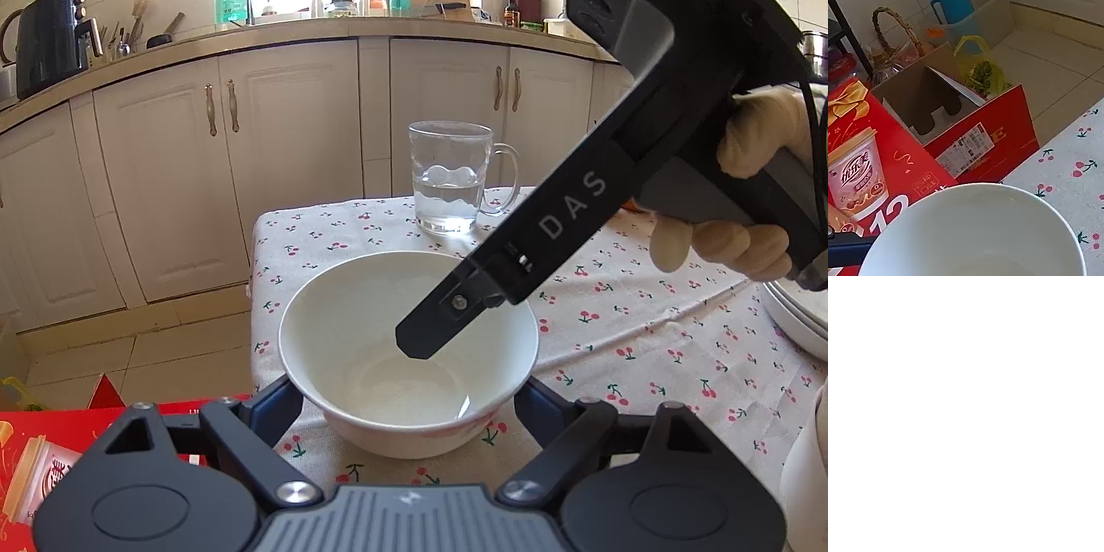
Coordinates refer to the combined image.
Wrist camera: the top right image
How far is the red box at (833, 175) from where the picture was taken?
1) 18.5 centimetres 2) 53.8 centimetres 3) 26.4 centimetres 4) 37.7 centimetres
4
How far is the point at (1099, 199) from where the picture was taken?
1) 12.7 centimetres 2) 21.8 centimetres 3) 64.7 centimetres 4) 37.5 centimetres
2
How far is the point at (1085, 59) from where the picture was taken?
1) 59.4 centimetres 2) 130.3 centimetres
2
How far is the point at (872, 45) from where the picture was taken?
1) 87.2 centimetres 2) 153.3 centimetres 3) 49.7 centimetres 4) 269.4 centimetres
2
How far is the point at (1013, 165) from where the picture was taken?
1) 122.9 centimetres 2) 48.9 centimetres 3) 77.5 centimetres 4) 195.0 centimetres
3
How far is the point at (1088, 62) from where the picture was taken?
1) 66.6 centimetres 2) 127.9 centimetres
2
